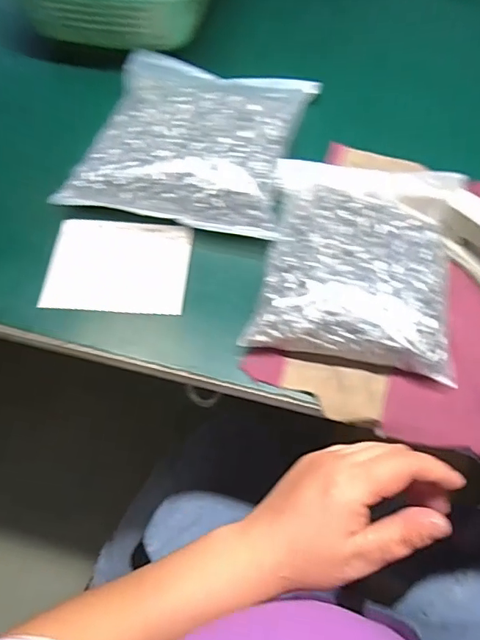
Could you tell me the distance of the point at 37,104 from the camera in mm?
1043

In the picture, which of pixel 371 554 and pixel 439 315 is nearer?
pixel 371 554

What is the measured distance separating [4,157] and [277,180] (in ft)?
2.641

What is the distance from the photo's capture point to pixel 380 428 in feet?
1.152

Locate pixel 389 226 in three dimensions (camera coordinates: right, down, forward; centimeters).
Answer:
(11.6, -7.3, 38.8)

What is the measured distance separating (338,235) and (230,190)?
95 millimetres

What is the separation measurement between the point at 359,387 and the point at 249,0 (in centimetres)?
47.0

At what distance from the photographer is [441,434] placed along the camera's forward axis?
0.355m

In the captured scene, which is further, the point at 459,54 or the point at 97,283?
the point at 459,54

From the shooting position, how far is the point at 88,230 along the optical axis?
16.68 inches

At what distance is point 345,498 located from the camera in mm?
280

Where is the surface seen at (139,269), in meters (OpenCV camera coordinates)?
(-0.083, -0.042, 0.415)

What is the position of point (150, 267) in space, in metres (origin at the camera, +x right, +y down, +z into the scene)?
(-0.075, -0.044, 0.416)

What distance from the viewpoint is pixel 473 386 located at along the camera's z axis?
36.1cm

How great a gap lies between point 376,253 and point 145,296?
184mm

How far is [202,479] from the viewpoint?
77.6 cm

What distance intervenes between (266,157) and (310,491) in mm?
270

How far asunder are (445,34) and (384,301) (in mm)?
396

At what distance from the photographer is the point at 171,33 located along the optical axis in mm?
516

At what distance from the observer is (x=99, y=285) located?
405 millimetres

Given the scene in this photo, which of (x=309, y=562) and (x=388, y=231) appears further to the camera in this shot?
(x=388, y=231)

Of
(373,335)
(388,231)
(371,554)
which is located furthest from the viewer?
(388,231)

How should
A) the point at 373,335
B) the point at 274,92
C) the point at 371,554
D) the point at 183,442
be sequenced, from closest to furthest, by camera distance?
the point at 371,554, the point at 373,335, the point at 274,92, the point at 183,442
